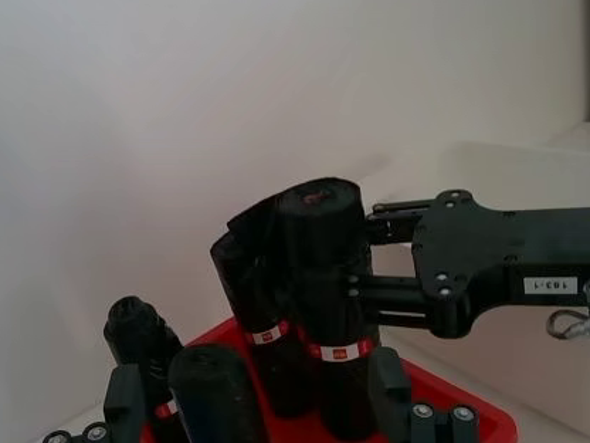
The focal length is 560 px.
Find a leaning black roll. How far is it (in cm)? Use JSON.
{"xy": [217, 428], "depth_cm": 27.5}
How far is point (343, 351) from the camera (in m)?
0.303
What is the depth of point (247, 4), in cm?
54.5
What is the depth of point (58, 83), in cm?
47.2
